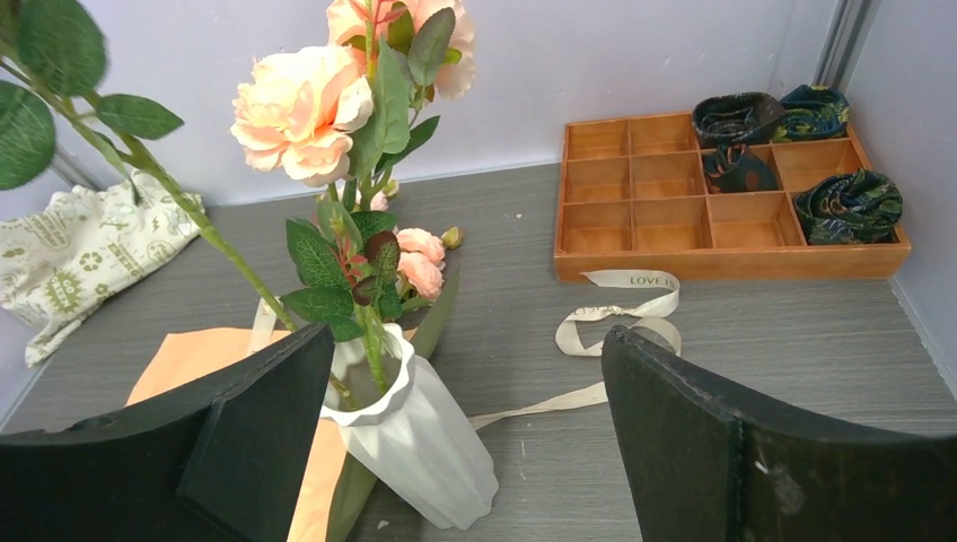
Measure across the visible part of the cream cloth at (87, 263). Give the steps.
Actual size ≈ 17.4 cm
Endpoints: (45, 210), (112, 295)
Size in pixels = sqrt((112 - 45)^2 + (295 - 210)^2) = 108 px
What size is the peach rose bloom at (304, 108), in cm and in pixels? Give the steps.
Actual size ≈ 5.8 cm
Endpoints: (237, 88), (360, 126)
Size in pixels = sqrt((360 - 237)^2 + (126 - 88)^2) = 129 px
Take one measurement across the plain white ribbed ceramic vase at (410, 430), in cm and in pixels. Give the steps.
Actual size ≈ 7.2 cm
Endpoints: (364, 465), (452, 399)
Size in pixels = sqrt((452 - 364)^2 + (465 - 399)^2) = 110 px
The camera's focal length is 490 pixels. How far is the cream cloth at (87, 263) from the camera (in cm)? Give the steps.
Distance from the camera = focal length * actual size / size in pixels = 490 * 17.4 / 108 = 78.9 cm
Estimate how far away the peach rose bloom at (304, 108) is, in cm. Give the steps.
Distance from the camera = focal length * actual size / size in pixels = 490 * 5.8 / 129 = 22.0 cm
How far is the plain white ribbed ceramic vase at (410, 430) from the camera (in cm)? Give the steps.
Distance from the camera = focal length * actual size / size in pixels = 490 * 7.2 / 110 = 32.1 cm
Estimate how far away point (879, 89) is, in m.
0.536
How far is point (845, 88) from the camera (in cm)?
60.0
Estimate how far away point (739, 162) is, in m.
0.550
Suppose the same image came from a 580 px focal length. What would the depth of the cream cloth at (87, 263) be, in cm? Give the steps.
Distance from the camera = focal length * actual size / size in pixels = 580 * 17.4 / 108 = 93.4 cm
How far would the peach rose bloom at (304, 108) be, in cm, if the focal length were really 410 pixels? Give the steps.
Distance from the camera = focal length * actual size / size in pixels = 410 * 5.8 / 129 = 18.4 cm
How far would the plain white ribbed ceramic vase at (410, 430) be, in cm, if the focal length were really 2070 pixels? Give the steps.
Distance from the camera = focal length * actual size / size in pixels = 2070 * 7.2 / 110 = 135.5 cm
